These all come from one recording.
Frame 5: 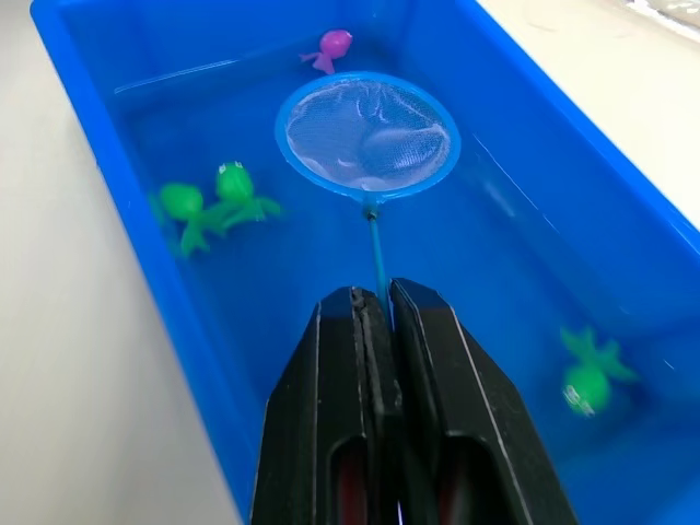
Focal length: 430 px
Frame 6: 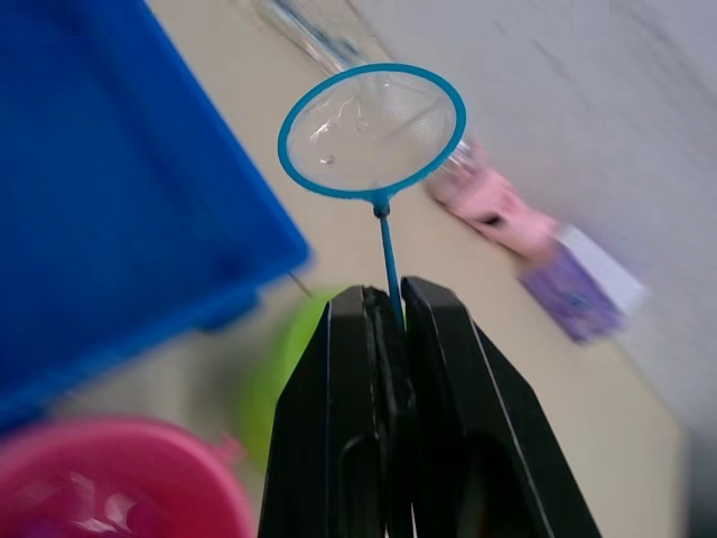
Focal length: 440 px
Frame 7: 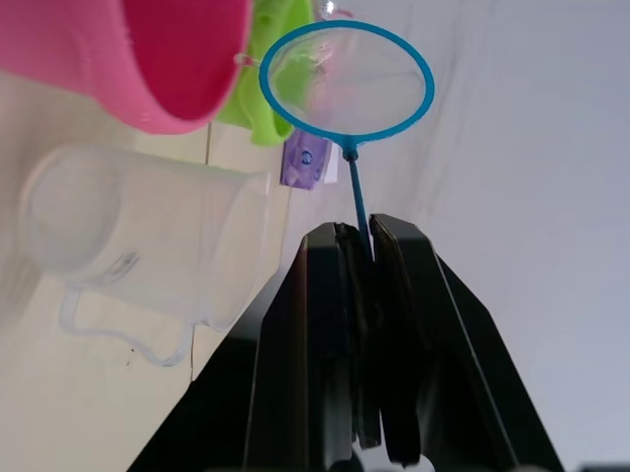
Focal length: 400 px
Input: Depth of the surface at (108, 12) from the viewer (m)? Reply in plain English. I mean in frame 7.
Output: About 0.107m from the camera.
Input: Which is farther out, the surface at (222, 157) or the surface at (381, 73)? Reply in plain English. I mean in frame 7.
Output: I think the surface at (222, 157).
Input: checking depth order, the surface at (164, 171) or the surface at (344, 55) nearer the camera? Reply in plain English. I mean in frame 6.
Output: It looks like the surface at (164, 171) is nearer.
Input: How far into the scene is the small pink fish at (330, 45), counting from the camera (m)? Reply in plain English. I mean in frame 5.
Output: Around 0.249m.
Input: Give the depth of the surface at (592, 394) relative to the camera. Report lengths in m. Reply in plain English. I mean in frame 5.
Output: Maybe 0.185m.
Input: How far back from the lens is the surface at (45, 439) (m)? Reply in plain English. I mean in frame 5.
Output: 0.172m, roughly.
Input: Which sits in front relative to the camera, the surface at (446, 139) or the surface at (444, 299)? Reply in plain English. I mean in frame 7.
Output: The surface at (444, 299) is closest.
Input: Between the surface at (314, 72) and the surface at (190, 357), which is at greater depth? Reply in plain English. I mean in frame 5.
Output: The surface at (314, 72) is farther.
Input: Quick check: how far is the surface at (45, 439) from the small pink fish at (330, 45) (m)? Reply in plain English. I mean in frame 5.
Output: About 0.240m, straight-line.
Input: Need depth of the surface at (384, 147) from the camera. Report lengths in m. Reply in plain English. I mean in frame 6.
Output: Approximately 0.173m.
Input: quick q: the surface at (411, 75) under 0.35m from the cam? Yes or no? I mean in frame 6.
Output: Yes.
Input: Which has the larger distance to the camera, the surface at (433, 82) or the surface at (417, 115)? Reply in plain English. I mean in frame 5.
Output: Probably the surface at (433, 82).
